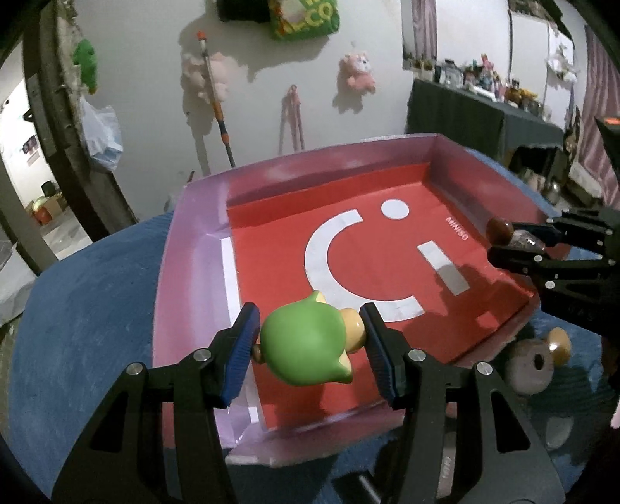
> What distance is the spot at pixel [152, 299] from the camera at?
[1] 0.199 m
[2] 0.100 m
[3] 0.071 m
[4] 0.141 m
[1] 0.199 m
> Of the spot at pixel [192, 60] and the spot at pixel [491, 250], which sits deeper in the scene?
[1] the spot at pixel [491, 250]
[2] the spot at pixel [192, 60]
[2] the spot at pixel [192, 60]
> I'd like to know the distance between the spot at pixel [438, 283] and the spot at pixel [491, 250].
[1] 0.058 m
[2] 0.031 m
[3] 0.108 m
[1] 0.058 m
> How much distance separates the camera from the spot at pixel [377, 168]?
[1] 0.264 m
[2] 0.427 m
[1] 0.264 m
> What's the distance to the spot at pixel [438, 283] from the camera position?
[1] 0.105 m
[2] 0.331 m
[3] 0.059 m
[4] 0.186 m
[4] 0.186 m
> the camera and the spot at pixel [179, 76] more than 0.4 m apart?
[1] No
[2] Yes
[2] Yes
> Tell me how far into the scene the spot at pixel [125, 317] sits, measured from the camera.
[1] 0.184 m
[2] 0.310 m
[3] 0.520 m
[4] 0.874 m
[1] 0.184 m
